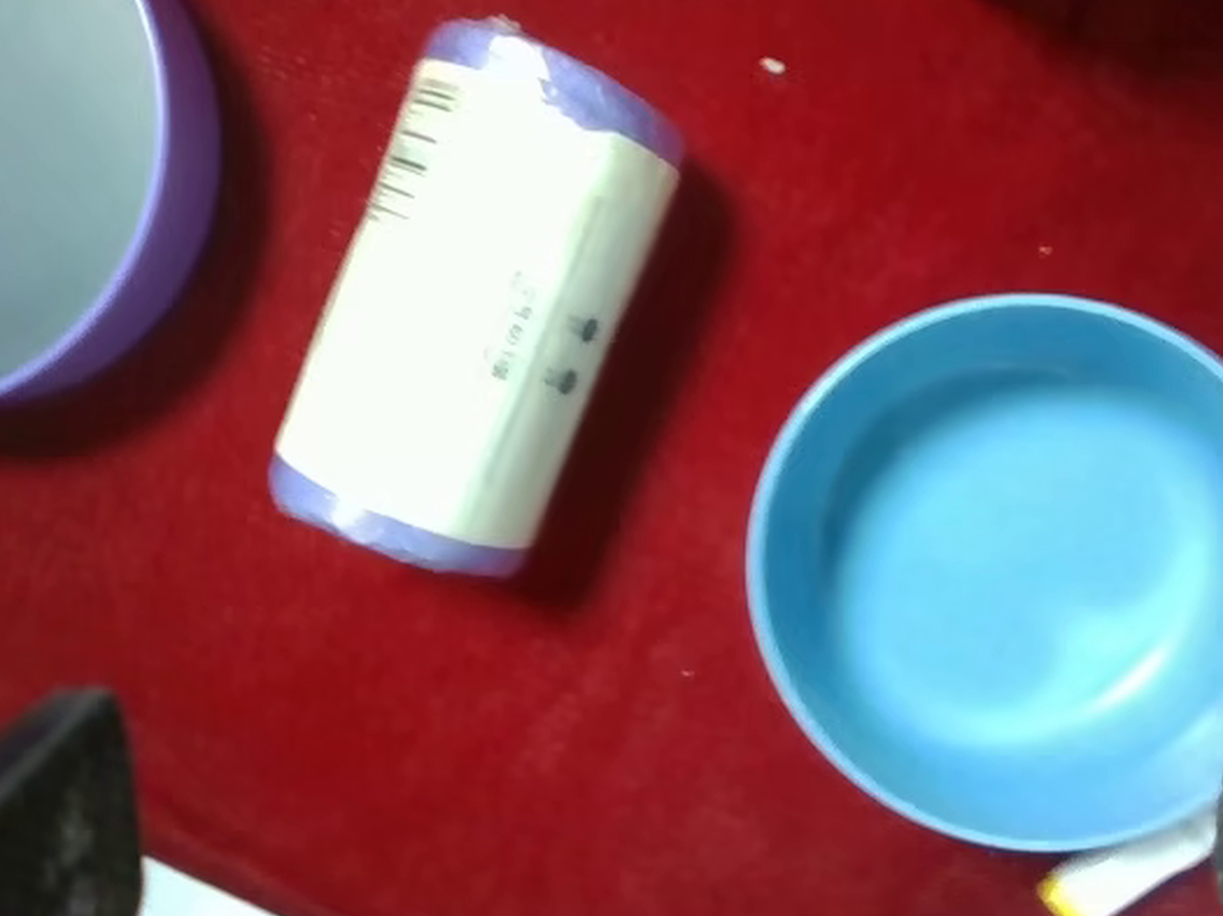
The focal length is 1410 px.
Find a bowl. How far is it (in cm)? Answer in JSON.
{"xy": [1035, 525], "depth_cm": 34.7}
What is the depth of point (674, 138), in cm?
32.4
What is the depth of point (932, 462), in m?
0.35
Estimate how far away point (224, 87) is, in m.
0.38
